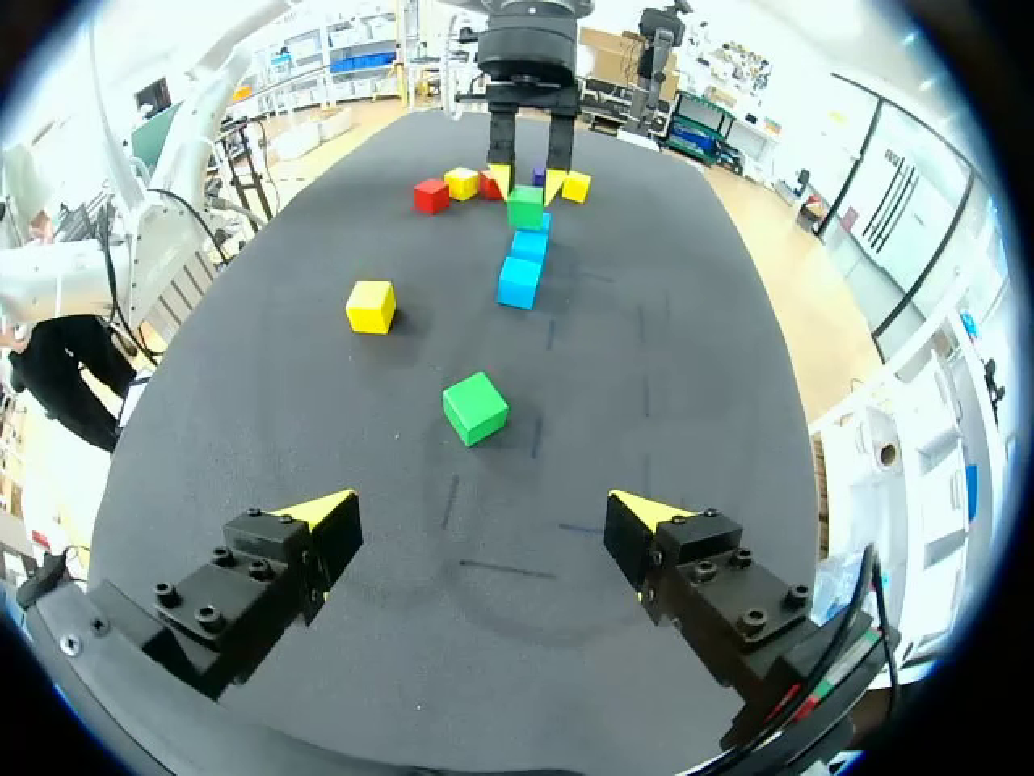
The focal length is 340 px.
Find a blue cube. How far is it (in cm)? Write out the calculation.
Position in the image: (519, 278)
Edges: (512, 306), (524, 259)
Apparent span = sqrt((524 - 512)^2 + (306 - 259)^2) = 49 px
Real span ≈ 4.1 cm
Distance = focal length * real span / apparent span = 340 * 4.1 / 49 = 28.4 cm
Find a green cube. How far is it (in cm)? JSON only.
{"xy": [525, 202], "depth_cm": 26.7}
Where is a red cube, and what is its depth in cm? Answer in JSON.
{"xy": [432, 193], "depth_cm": 33.4}
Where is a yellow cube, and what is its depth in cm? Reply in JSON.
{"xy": [372, 303], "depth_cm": 24.1}
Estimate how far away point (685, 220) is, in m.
0.41
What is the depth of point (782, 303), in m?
1.54
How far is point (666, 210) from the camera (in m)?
0.42
